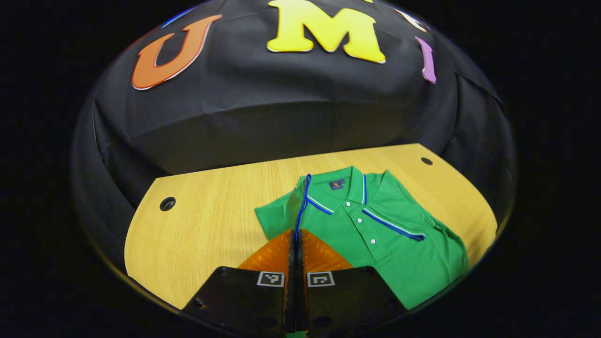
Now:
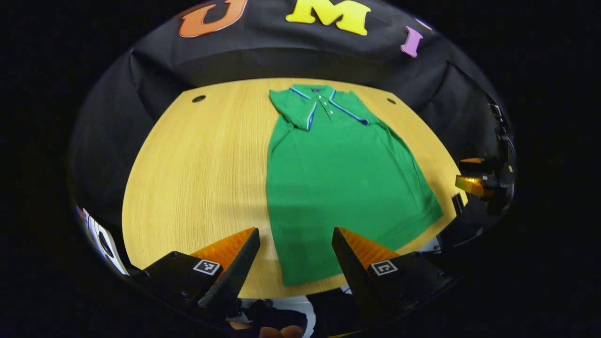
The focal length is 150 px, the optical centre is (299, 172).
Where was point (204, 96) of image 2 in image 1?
[173, 200]
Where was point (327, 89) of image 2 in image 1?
[354, 177]
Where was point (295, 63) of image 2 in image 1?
[296, 132]
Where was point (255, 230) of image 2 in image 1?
out of view
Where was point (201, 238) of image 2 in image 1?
out of view
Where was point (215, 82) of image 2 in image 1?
[188, 168]
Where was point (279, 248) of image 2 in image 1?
out of view
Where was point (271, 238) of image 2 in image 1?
out of view
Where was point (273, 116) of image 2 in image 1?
hidden
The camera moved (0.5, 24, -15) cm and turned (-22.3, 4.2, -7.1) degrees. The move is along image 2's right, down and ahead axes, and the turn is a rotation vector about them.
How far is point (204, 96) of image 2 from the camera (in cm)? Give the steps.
Match in image 1: (173, 200)
Lens distortion: too large to triangulate
Depth by eye ≈ 39.5 cm
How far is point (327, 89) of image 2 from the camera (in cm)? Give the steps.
Match in image 1: (354, 177)
Lens distortion: too large to triangulate
Depth by eye ≈ 46.4 cm
